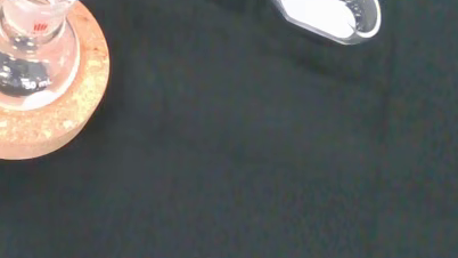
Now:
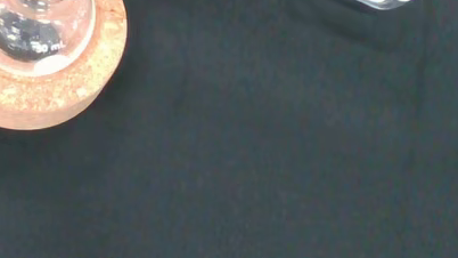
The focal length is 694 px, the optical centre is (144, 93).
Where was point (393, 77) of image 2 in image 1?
[359, 107]
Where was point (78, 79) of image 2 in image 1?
[64, 112]
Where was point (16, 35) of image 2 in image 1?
[7, 73]
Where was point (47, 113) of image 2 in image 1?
[36, 144]
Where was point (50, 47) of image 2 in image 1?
[38, 84]
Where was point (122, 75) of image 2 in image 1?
[106, 108]
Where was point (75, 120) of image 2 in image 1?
[63, 149]
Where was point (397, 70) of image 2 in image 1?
[362, 100]
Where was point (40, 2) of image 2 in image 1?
[29, 43]
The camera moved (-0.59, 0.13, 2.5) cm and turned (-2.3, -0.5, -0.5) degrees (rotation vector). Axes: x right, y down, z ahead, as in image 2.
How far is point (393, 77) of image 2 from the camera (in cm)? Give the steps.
Match in image 1: (359, 107)
Lens distortion: small
Without the rotation = (359, 107) rotated by (2.3, 0.5, 0.5) degrees = (366, 81)
Shift in x = 366 − 393 = -27 px
Pixels from centre = 366 − 144 = 222 px
Depth = (focal length × move right − pixels from centre × move ahead) / shift = (694 × (-0.59) − 222 × 2.5) / (-27) = (-409.46 − 555) / (-27) = -964.46 / (-27) = 35.7 cm
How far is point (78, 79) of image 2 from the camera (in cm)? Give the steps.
Match in image 1: (64, 112)
Lens distortion: small
Without the rotation = (64, 112) rotated by (2.3, 0.5, 0.5) degrees = (70, 83)
Shift in x = 70 − 78 = -8 px, too small to triangulate
Estimated depth ≈ 27.1 cm
